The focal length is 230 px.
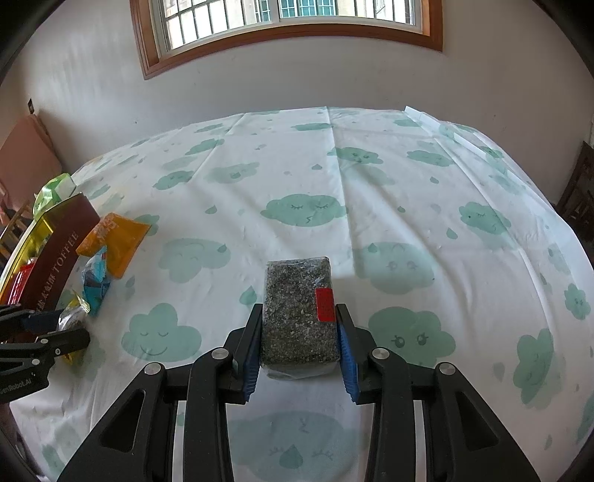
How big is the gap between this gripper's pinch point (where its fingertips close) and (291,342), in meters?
0.034

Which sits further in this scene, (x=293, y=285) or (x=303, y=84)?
(x=303, y=84)

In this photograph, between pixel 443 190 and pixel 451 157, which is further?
pixel 451 157

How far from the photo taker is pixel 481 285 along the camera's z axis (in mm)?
129

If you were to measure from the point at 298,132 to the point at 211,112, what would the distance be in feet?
3.228

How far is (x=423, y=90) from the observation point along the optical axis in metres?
0.763

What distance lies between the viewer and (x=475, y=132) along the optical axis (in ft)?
1.146

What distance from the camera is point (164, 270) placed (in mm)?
164

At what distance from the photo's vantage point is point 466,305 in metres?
0.121

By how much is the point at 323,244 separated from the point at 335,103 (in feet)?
3.380

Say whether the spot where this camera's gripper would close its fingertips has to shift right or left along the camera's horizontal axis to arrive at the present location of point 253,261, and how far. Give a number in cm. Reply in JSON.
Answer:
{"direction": "left", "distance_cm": 3.3}

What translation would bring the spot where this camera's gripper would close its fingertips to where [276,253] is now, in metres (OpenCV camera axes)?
(-0.016, -0.035, 0.036)

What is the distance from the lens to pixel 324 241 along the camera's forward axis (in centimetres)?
16.9

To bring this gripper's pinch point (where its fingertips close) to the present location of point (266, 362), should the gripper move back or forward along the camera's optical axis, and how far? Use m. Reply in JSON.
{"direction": "back", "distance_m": 0.037}

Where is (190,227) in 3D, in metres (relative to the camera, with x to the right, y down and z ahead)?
(-0.099, -0.022, 0.194)

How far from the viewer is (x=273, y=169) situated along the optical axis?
0.808 ft

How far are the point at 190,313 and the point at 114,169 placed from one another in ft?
1.484

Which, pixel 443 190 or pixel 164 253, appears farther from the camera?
pixel 443 190

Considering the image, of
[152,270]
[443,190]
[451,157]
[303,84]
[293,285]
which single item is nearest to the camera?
[293,285]

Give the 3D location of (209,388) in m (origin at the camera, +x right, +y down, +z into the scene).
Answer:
(-0.028, 0.043, 0.059)

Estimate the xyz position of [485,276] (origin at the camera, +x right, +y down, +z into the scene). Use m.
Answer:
(0.146, 0.019, 0.133)

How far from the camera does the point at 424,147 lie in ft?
0.893

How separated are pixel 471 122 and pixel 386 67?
21.48 inches

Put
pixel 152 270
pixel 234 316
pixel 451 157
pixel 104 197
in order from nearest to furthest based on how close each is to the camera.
pixel 234 316 < pixel 152 270 < pixel 451 157 < pixel 104 197

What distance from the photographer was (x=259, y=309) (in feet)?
0.358

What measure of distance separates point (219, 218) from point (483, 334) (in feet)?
0.755

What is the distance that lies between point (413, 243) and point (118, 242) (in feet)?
0.860
